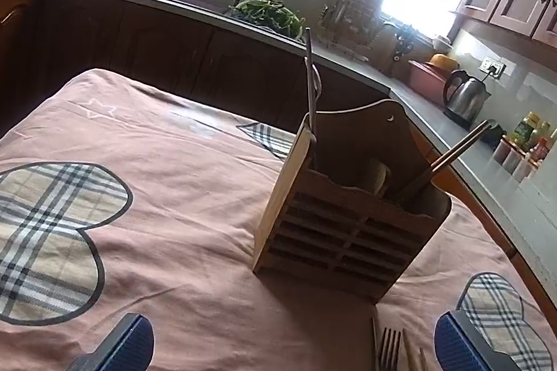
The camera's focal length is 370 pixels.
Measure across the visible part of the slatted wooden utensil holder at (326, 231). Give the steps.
Physical span ≈ 18.8 cm
Edge pixels: (325, 285), (401, 106)
Span in pixels = √((401 - 325)² + (285 - 106)²) = 194 px
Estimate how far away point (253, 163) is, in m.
0.506
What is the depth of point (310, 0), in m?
1.615
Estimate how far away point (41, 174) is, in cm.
30.4
